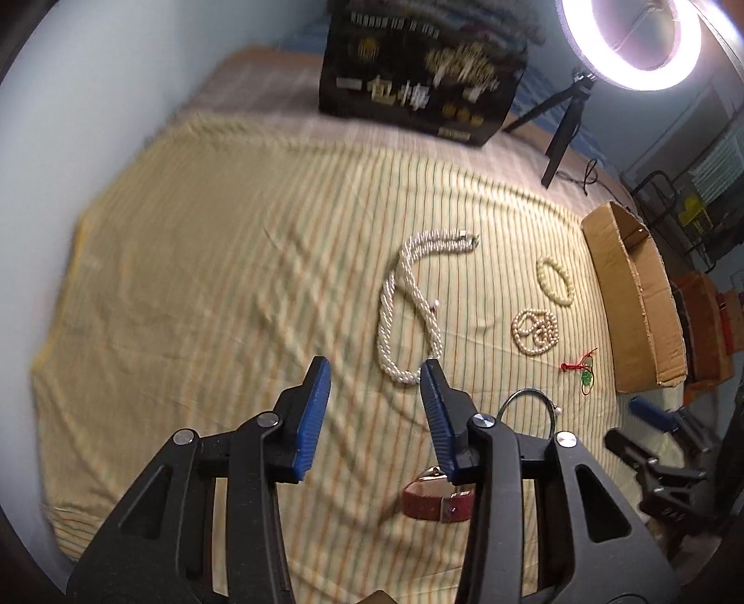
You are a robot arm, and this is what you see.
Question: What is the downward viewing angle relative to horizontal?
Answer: About 65°

